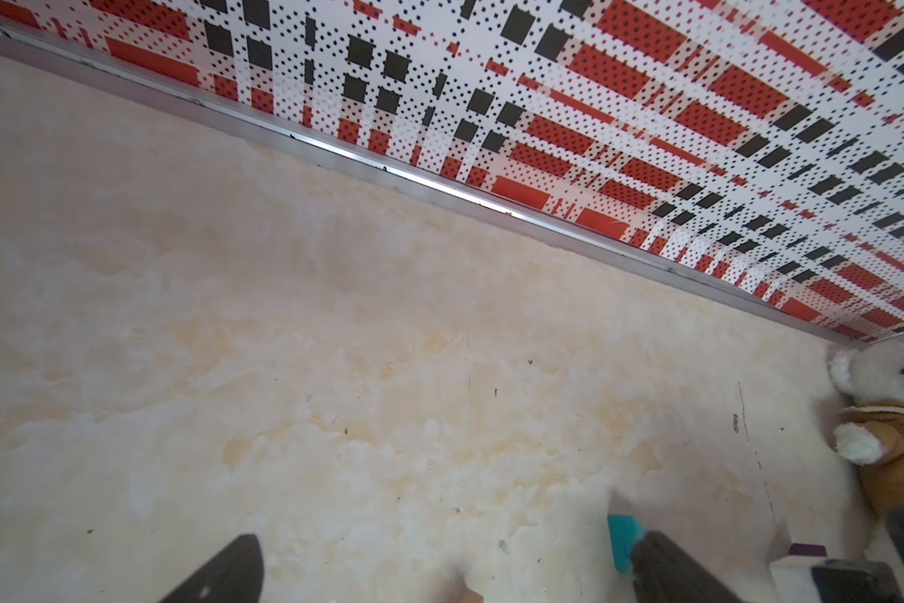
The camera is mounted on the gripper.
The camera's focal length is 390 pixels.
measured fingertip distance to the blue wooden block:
280 millimetres
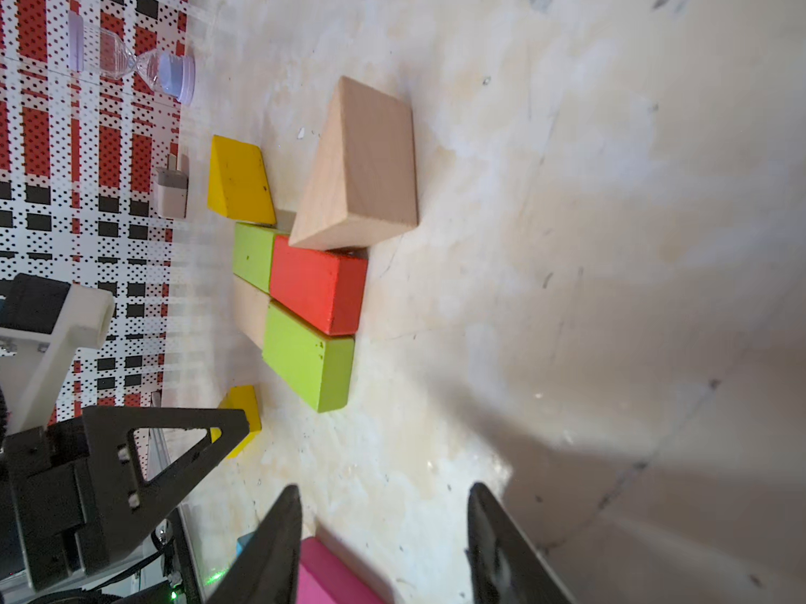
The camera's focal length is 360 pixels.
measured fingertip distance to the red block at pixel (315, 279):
85 millimetres
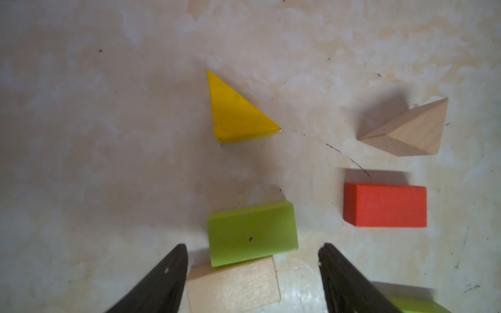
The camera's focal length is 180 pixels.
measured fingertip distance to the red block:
99 millimetres
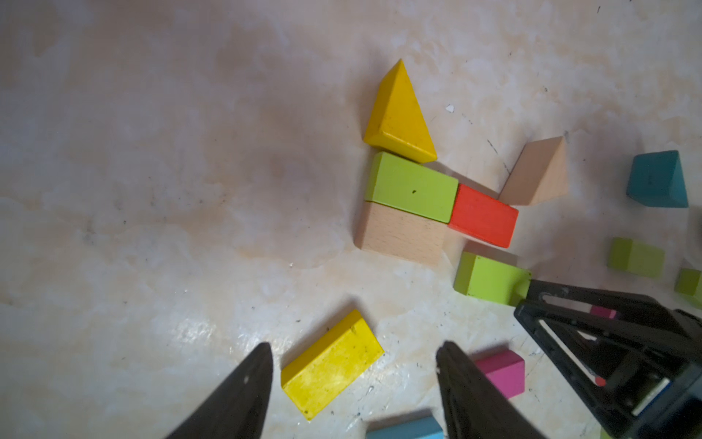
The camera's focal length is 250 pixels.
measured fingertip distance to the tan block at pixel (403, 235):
84 millimetres
